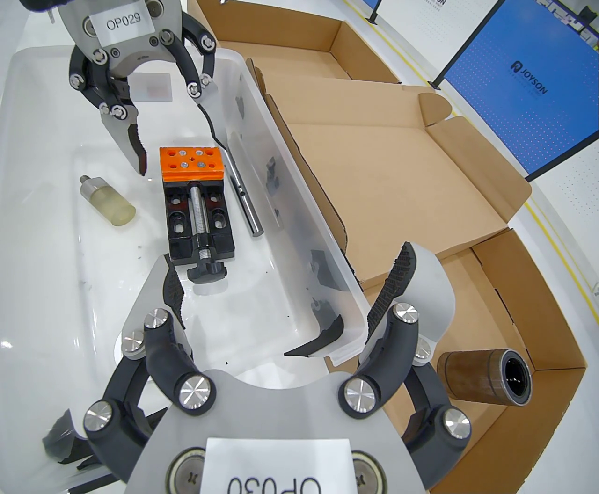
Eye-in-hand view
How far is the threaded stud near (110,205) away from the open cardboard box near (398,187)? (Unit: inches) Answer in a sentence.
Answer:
The Euclidean distance from the threaded stud near (110,205) to the open cardboard box near (398,187) measures 12.0 inches.
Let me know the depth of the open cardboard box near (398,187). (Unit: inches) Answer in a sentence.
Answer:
The open cardboard box near (398,187) is at a depth of 10.7 inches.
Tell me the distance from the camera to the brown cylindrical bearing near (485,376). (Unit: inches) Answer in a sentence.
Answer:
From the lens, the brown cylindrical bearing near (485,376) is about 7.9 inches away.
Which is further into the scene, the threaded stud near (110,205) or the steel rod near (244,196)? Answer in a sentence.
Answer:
Between the threaded stud near (110,205) and the steel rod near (244,196), the one lying at greater depth is the steel rod.
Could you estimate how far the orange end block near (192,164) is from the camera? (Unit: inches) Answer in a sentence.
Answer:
The camera depth at the orange end block near (192,164) is 8.4 inches.
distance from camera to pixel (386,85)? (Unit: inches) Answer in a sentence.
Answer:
Seen from the camera, pixel (386,85) lies at a depth of 13.7 inches.
